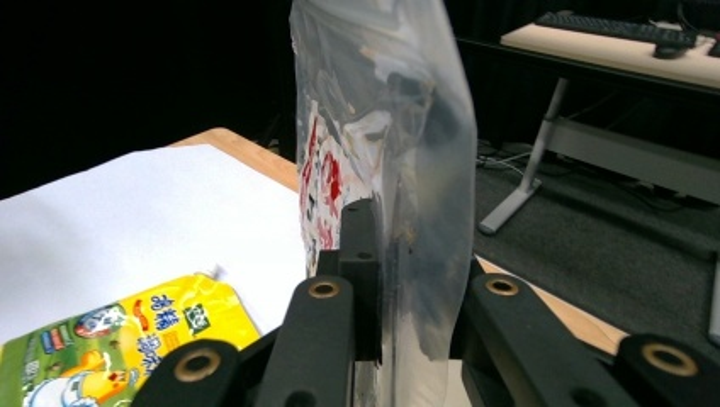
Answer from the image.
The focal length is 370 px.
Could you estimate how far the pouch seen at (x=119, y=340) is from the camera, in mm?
Approx. 346 millimetres.

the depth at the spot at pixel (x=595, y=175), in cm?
Approx. 183.9 centimetres.

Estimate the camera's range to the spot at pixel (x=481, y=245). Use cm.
Approx. 144.6 centimetres.

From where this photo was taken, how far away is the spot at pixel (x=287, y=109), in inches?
Approx. 66.0 inches.

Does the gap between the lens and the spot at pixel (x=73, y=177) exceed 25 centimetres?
Yes.

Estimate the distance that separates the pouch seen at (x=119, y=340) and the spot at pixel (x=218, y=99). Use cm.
Approx. 130.5 centimetres.

